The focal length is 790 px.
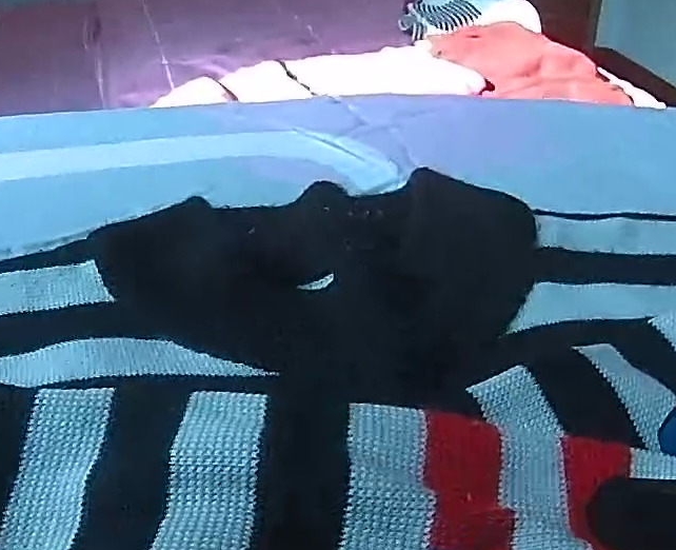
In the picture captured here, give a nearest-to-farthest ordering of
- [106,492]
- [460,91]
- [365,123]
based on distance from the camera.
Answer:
[106,492]
[365,123]
[460,91]

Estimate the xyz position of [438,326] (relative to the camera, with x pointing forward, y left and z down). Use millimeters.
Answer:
(230, -29, 14)

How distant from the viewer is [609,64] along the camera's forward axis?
3357 millimetres

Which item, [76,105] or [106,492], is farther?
[76,105]

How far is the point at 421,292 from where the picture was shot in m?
0.242

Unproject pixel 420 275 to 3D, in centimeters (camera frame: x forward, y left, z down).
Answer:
(24.9, -2.6, 0.0)

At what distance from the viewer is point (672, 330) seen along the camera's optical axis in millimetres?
226

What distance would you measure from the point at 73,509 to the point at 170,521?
0.021 metres

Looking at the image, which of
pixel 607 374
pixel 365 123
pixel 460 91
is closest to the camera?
pixel 607 374

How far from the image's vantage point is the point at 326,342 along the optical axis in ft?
0.719

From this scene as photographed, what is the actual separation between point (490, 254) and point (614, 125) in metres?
0.192

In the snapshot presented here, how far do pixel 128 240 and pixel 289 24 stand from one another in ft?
4.262

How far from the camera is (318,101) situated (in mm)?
387

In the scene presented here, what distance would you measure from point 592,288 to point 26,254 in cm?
18.7

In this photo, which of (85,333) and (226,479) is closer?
(226,479)

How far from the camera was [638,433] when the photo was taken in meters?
0.190

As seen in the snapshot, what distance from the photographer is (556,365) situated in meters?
0.207

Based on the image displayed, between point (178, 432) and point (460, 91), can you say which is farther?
point (460, 91)

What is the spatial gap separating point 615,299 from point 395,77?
3.183ft

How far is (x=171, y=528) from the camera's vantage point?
0.472ft

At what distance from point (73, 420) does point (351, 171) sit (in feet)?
0.589

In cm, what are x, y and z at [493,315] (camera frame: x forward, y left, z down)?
(24.0, -4.8, 1.2)

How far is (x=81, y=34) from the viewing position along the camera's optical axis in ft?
4.954
